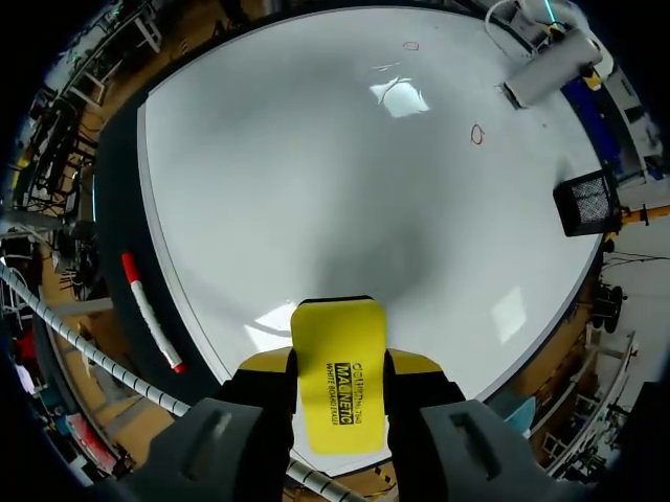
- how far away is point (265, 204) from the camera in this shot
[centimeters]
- 17.2 centimeters.
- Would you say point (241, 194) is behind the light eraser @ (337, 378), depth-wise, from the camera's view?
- Yes.
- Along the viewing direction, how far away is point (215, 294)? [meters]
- 0.167 meters.
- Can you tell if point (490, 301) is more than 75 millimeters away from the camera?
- Yes.
